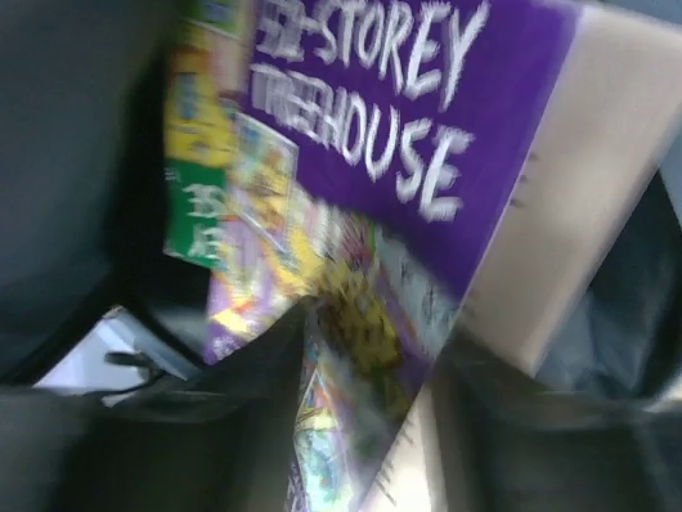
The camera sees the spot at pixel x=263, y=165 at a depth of 0.168 metres.
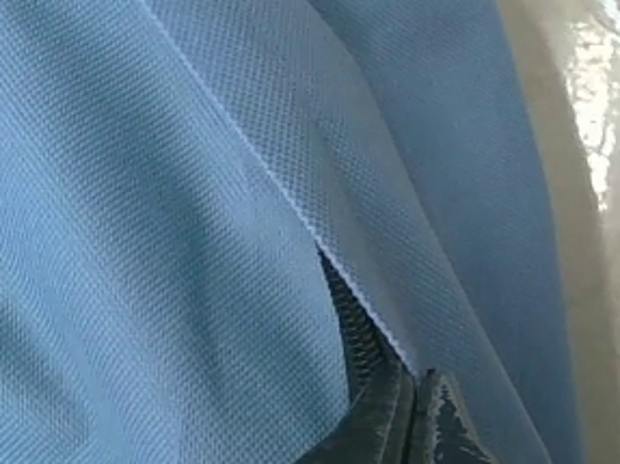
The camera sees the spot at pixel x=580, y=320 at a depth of 0.234 metres.
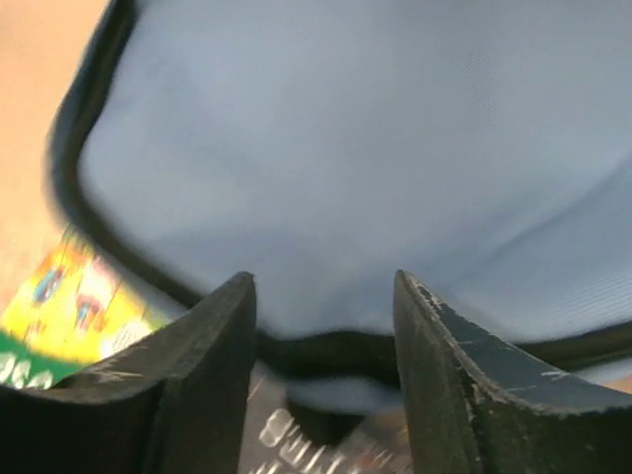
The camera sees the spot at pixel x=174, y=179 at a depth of 0.250 metres.
